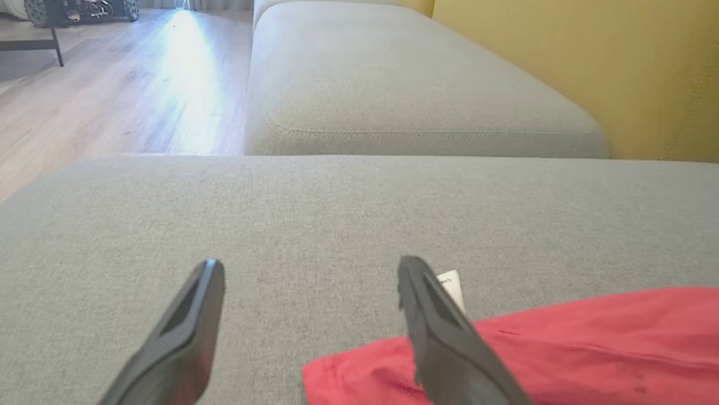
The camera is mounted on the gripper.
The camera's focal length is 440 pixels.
(1) Camera distance of the spot at pixel (x=588, y=301) in millimeters?
Solution: 248
(2) The spot at pixel (x=362, y=228) is how far from the camera in millimeters?
Solution: 339
(3) Can you tell me whether the spot at pixel (x=297, y=229) or the spot at pixel (x=280, y=386) is closer to the camera?
Solution: spot at pixel (x=280, y=386)
(4) Of the two, the spot at pixel (x=247, y=235) and the spot at pixel (x=135, y=36), which is closest to the camera?
Solution: spot at pixel (x=247, y=235)
